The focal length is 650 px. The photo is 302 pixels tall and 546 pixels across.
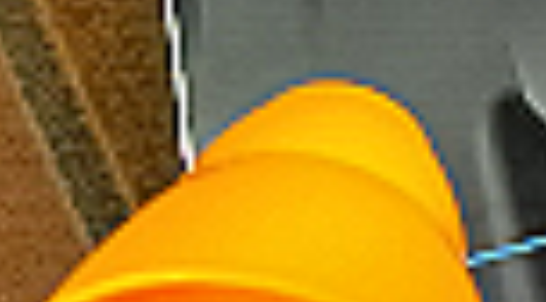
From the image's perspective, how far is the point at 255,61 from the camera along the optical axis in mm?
439

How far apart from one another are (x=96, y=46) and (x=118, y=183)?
0.146 m

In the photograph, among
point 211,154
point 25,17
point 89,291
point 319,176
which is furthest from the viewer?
point 25,17

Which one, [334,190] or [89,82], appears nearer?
[334,190]

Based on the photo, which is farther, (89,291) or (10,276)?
(10,276)

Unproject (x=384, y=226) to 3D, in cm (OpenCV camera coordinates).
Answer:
(1.9, 1.2, 10.8)

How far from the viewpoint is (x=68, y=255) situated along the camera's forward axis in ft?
2.341

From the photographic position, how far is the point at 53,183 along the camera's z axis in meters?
0.708

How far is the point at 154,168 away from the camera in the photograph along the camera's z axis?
0.712m

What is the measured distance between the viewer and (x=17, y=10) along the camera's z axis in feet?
2.291

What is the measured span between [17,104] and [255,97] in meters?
0.366

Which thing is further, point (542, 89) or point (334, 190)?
point (542, 89)

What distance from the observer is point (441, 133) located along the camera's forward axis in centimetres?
43.3

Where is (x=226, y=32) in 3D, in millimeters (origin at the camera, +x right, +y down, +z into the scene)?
(-31, -80, 439)

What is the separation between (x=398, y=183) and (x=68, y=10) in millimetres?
641

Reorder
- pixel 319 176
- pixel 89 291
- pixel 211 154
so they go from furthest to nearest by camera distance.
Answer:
pixel 211 154, pixel 319 176, pixel 89 291

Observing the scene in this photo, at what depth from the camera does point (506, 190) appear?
0.417m

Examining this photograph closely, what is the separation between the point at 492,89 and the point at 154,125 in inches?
15.28

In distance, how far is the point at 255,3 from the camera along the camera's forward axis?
0.442m

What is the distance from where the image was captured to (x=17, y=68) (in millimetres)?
700

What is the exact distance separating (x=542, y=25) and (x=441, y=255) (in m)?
0.415

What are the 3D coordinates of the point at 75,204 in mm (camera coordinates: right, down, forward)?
(-202, 54, 709)

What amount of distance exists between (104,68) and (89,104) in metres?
0.040
